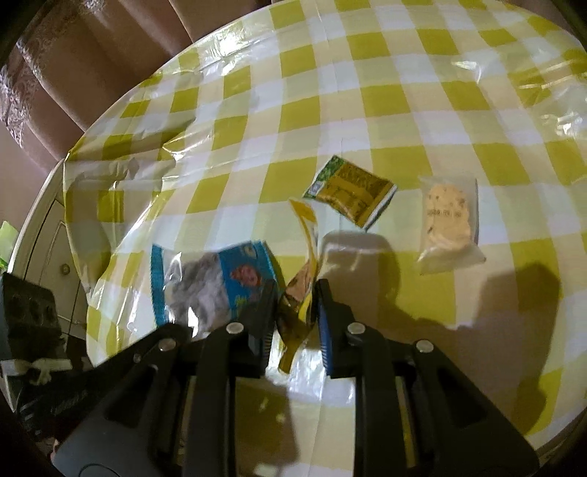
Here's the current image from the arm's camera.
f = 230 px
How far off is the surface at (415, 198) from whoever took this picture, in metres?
It's about 0.169 metres away.
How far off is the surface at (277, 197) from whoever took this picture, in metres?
It's about 0.223 metres away.
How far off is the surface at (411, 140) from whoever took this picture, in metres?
It's about 0.200 metres away.
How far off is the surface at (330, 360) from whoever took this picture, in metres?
It's about 0.066 metres away.
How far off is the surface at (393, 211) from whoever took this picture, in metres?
It's about 0.171 metres away.
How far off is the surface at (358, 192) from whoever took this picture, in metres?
It's about 0.180 metres away.
